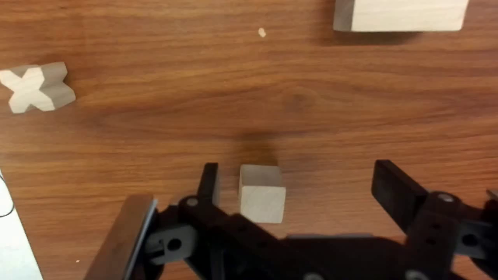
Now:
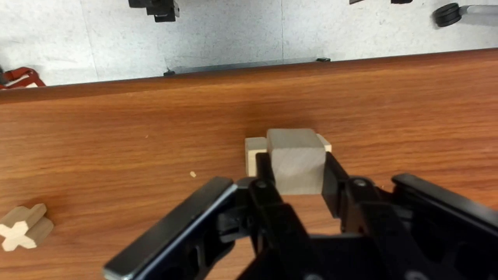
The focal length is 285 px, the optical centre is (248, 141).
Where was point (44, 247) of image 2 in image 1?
[62, 127]
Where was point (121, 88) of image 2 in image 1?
out of view
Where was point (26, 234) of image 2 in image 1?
[41, 89]
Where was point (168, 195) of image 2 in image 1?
[226, 62]
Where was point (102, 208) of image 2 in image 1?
[139, 75]
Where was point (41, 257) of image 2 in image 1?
[57, 142]
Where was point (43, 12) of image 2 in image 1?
out of view
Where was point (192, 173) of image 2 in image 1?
[261, 31]
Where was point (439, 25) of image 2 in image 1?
out of view
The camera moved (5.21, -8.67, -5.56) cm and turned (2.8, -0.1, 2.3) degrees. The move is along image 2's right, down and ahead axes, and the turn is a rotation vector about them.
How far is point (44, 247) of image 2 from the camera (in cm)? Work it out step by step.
In image 1: (62, 127)
Lens distortion: small
Corrected for the turn = (62, 127) rotated by (-2.8, 0.1, -2.3) degrees = (63, 148)
Disparity in y = 148 - 247 = -99 px
Pixels from centre = 148 - 141 = 7 px
Depth = (focal length * move down - pixels from centre * move ahead) / disparity = (285 * (-8.67) - 7 * (-5.56)) / (-99) = (-2470.95 - (-38.92)) / (-99) = -2432.03 / (-99) = 24.6 cm
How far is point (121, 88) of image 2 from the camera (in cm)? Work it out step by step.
In image 1: out of view, so can't triangulate
Depth by eye ≈ 21.3 cm
